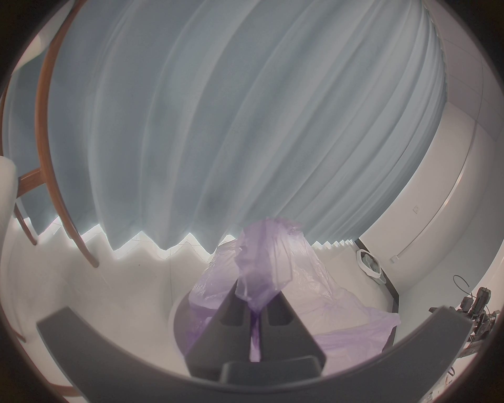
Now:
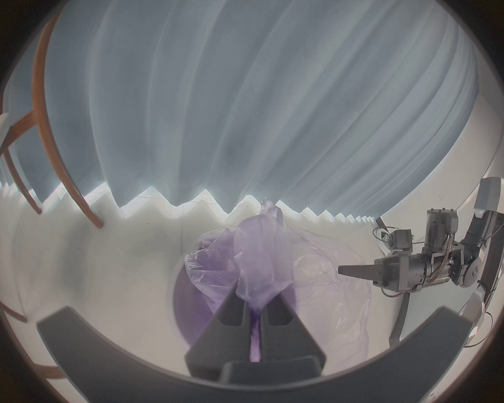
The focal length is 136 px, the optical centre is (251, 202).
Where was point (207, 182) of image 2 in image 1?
[191, 226]
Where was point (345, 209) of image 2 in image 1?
[320, 237]
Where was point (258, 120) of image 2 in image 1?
[232, 181]
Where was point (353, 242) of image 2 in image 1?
[332, 267]
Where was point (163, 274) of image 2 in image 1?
[156, 309]
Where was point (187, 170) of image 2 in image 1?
[174, 221]
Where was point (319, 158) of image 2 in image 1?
[286, 203]
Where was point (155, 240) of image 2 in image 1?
[147, 280]
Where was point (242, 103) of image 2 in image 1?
[219, 165]
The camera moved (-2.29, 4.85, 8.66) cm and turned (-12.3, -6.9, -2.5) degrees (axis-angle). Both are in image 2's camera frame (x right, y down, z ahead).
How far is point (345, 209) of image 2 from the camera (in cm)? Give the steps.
Match in image 1: (320, 237)
Lens distortion: too large to triangulate
Depth by eye ≈ 85.9 cm
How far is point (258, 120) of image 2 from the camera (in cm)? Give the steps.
Match in image 1: (232, 181)
Lens distortion: too large to triangulate
Depth by eye ≈ 30.1 cm
